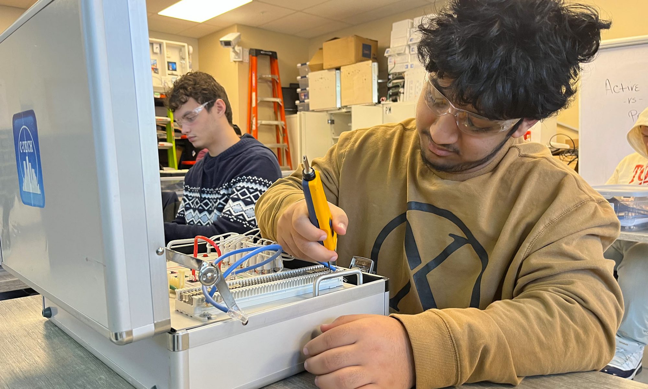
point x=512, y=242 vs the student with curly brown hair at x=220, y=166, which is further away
the student with curly brown hair at x=220, y=166

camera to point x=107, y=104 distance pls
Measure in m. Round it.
0.85 metres

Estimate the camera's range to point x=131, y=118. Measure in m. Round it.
0.86 metres

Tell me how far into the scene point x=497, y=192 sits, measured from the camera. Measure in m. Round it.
1.12 metres

